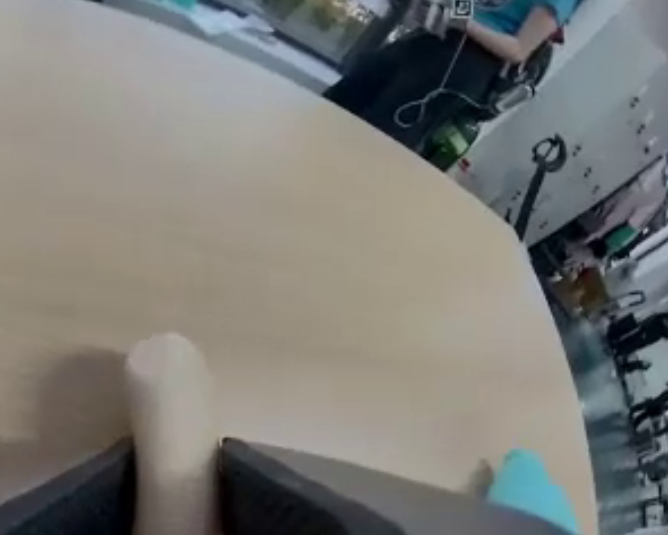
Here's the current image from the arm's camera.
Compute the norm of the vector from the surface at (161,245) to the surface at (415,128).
Roughly 1196 millimeters.
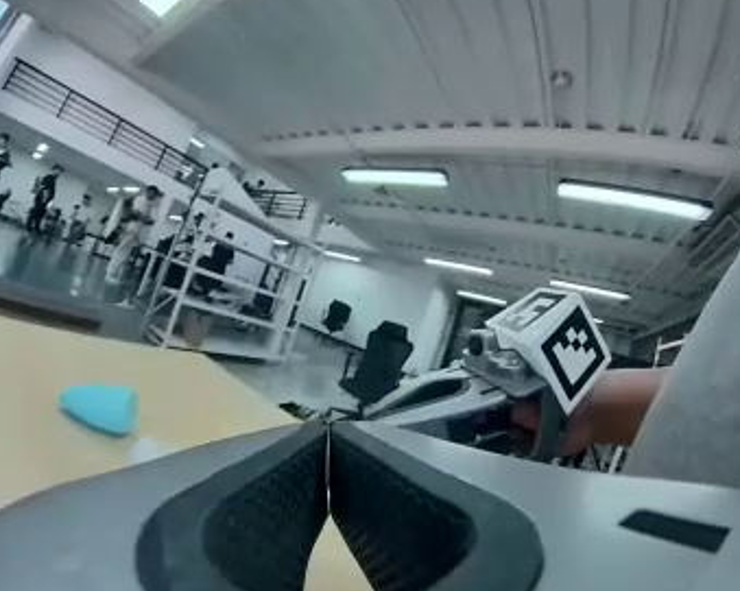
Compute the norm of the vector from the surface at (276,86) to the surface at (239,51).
Roughly 491 millimeters.
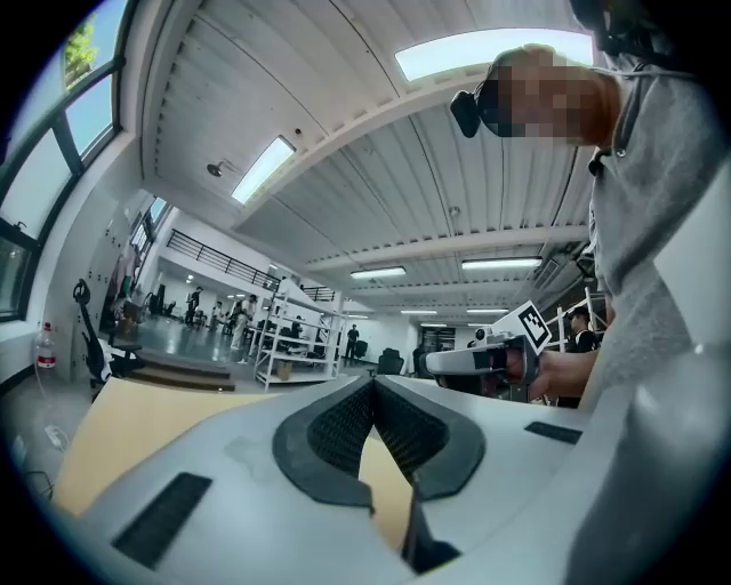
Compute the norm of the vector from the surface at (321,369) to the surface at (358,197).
Roughly 4366 millimeters.
